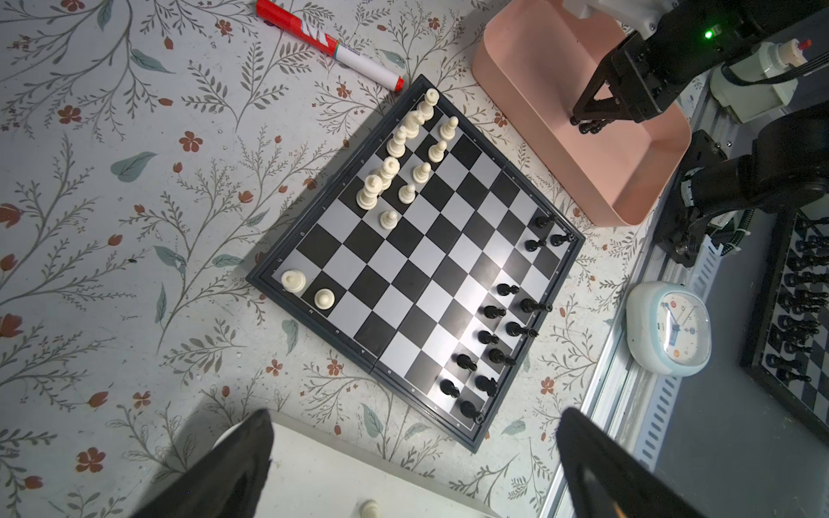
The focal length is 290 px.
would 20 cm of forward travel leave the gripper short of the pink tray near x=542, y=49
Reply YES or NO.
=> YES
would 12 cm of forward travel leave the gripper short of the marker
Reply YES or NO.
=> YES
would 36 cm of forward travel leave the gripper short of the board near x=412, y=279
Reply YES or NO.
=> NO
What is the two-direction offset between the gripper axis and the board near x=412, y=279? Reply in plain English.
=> Aligning the claw with the board near x=412, y=279 in the gripper's own frame takes 0.1 cm to the right and 5.0 cm down.
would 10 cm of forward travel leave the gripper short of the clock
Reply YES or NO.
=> YES
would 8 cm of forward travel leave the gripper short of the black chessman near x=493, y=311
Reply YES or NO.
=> YES
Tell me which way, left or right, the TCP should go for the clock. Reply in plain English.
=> Right, as far as I can tell.
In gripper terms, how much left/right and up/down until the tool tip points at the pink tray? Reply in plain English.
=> About 16.9 cm to the right and 14.5 cm up.
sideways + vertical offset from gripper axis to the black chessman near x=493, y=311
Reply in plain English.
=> In the gripper's frame, pointing the fingers straight at the black chessman near x=493, y=311 calls for a shift of 7.9 cm to the right and 8.1 cm down.
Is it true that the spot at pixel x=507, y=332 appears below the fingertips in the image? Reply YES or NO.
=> NO.
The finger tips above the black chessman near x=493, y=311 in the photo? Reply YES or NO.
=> NO.
